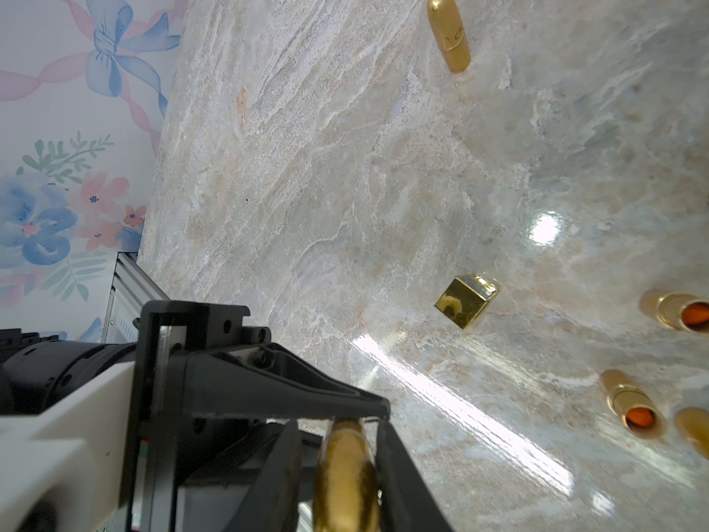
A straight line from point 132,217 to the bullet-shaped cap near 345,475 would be 675 millimeters long.
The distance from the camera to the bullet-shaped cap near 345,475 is 72 millimeters.
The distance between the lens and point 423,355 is 272 millimeters.
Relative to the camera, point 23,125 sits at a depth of 409 millimeters.
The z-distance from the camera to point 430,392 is 269 millimeters.
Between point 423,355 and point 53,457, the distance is 248 millimeters.
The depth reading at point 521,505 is 233 millimeters.
